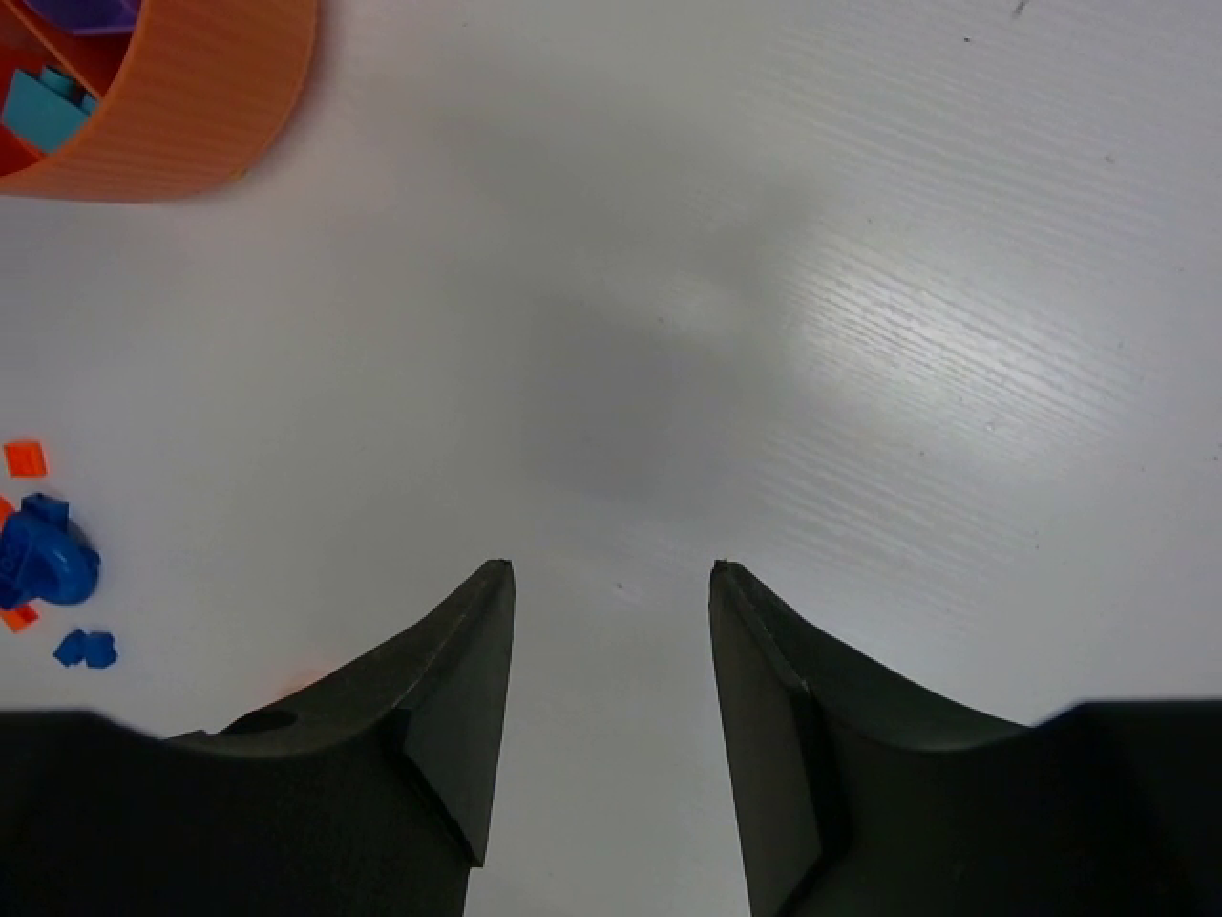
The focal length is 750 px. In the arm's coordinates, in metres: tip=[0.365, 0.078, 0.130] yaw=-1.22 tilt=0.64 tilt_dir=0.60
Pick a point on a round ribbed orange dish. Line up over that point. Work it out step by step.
Round ribbed orange dish: at (197, 94)
Going straight down, the gripper lands at: (683, 435)
Gap right in the image ~ -0.137 m
Gap up in the image ~ 0.112 m
Image right, in the arm's axes = (cos(yaw), sin(yaw)) = (cos(-1.22), sin(-1.22)) = (0.344, -0.939)
Image up, in the arm's axes = (-sin(yaw), cos(yaw)) = (0.939, 0.344)
Move = gap right * image right + gap up * image up = -0.137 * (0.344, -0.939) + 0.112 * (0.939, 0.344) = (0.058, 0.167) m
New position = tip + move = (0.365, 0.078) + (0.058, 0.167) = (0.423, 0.245) m
Distance to move = sqrt(0.058**2 + 0.167**2) = 0.177 m
Lined up already (within 0.02 m)? 0.177 >= 0.02, so no
